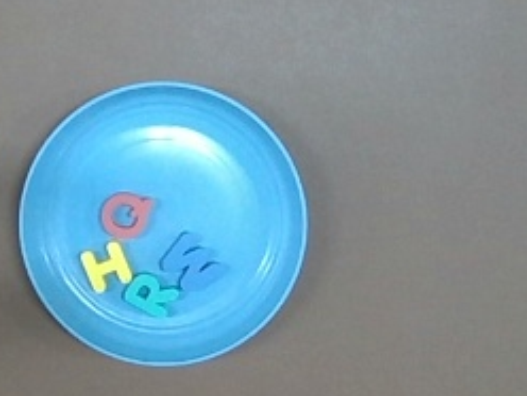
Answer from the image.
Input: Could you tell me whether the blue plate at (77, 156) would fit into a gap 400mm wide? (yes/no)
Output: Yes
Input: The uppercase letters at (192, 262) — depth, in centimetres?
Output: 58.4cm, roughly.
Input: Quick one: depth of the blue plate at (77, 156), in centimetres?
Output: Somewhere near 57.7cm.
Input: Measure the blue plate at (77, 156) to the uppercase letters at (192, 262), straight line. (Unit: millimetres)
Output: It's about 111mm.
